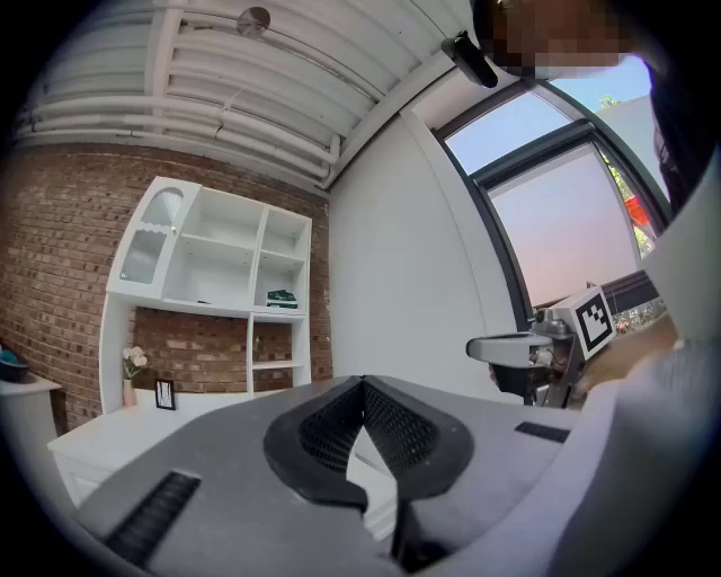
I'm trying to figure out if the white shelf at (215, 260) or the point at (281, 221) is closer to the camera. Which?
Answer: The white shelf at (215, 260).
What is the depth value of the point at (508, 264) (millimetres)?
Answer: 652 mm.
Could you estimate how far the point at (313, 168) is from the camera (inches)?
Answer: 51.7 in.
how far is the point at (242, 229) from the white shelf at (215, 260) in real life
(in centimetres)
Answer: 30.0 cm.
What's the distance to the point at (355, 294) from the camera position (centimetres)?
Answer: 114.8 cm.
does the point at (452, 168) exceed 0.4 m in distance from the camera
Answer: Yes.
